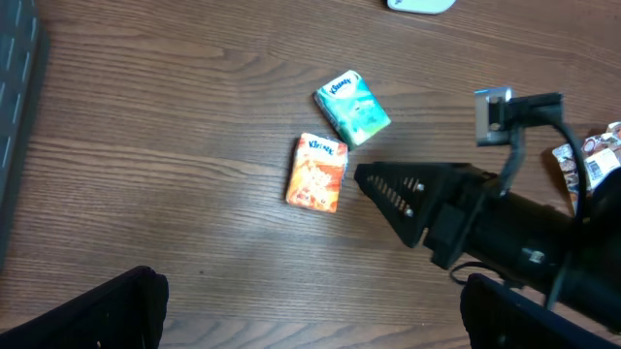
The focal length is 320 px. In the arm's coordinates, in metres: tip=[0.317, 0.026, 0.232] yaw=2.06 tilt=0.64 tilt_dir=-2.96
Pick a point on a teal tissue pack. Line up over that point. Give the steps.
Teal tissue pack: at (345, 100)
Going straight down, the gripper lands at: (259, 241)
Error right in the image ~ 0.085 m
Error up in the image ~ 0.149 m
Image right, in the arm's axes = (cos(yaw), sin(yaw)) = (cos(2.06), sin(2.06)) = (-0.470, 0.883)
Image up, in the arm's axes = (-sin(yaw), cos(yaw)) = (-0.883, -0.470)
Move = error right * image right + error up * image up = 0.085 * (-0.470, 0.883) + 0.149 * (-0.883, -0.470) = (-0.172, 0.005) m
Target = tip + move = (0.317, 0.026) + (-0.172, 0.005) = (0.145, 0.031) m
Length of the move = sqrt((-0.172)**2 + 0.005**2) = 0.172 m
Lined up before the move (within 0.02 m)? 0.172 >= 0.02, so no
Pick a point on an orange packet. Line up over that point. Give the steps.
Orange packet: at (320, 161)
Going straight down, the gripper lands at: (259, 241)
Error right in the image ~ 0.058 m
Error up in the image ~ 0.080 m
Image right, in the arm's axes = (cos(yaw), sin(yaw)) = (cos(2.06), sin(2.06)) = (-0.470, 0.883)
Image up, in the arm's axes = (-sin(yaw), cos(yaw)) = (-0.883, -0.470)
Move = error right * image right + error up * image up = 0.058 * (-0.470, 0.883) + 0.080 * (-0.883, -0.470) = (-0.098, 0.014) m
Target = tip + move = (0.317, 0.026) + (-0.098, 0.014) = (0.219, 0.040) m
Length of the move = sqrt((-0.098)**2 + 0.014**2) = 0.099 m
Lined up before the move (within 0.02 m)? 0.099 >= 0.02, so no
